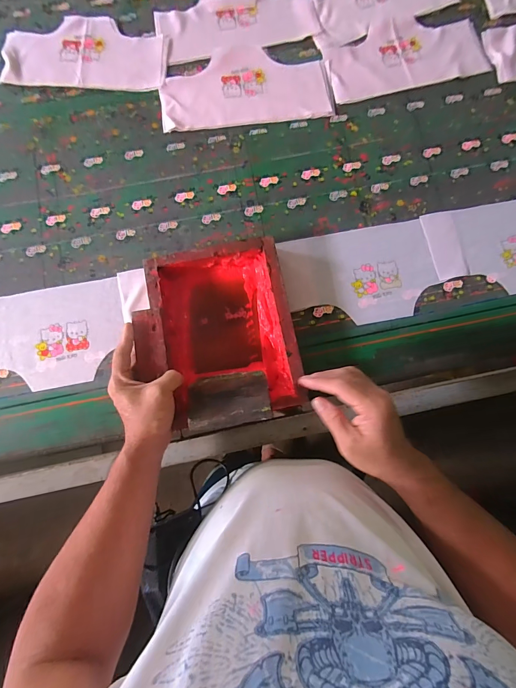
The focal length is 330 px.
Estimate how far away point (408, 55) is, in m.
0.621
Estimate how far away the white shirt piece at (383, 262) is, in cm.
54.9
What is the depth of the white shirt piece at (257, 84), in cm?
61.2
